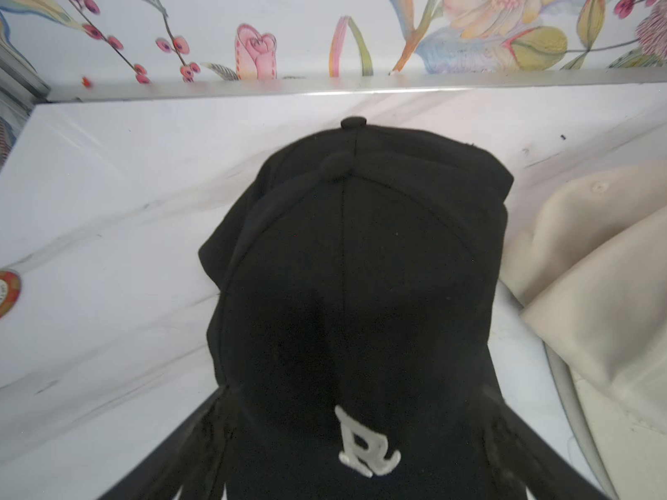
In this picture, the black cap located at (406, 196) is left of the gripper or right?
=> Right
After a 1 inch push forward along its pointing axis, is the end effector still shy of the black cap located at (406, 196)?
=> Yes
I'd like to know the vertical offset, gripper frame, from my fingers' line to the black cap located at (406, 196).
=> Up 2.0 inches
